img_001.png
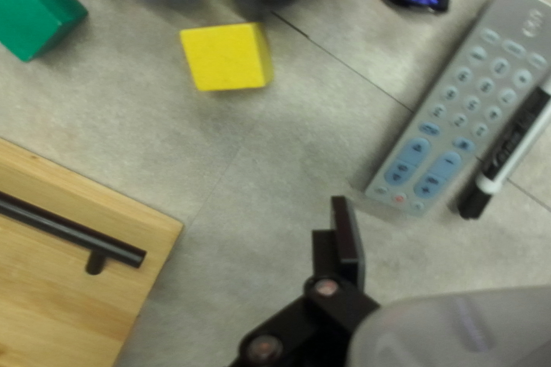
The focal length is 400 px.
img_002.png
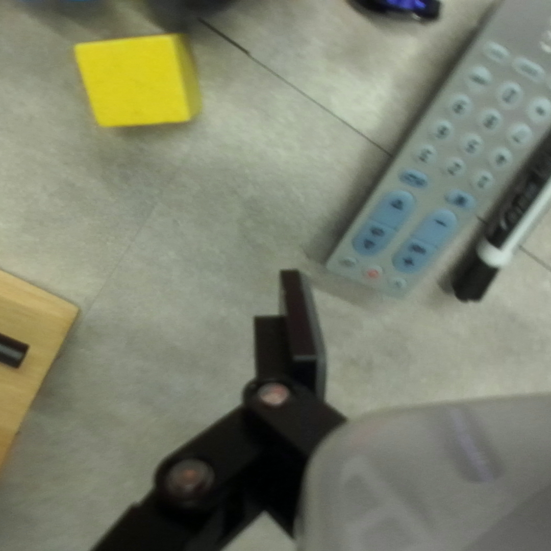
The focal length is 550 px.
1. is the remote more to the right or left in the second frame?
right
